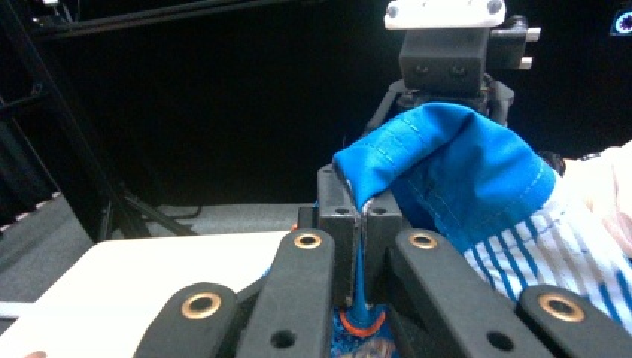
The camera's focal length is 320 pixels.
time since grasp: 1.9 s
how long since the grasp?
It's been 1.9 s since the grasp.
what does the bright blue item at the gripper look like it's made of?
It looks like fabric, with stitching visible on it.
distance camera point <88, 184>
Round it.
Point <88, 184> sits about 139 cm away.
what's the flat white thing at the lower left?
It looks like a white tabletop or board.
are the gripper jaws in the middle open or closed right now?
closed on the blue material
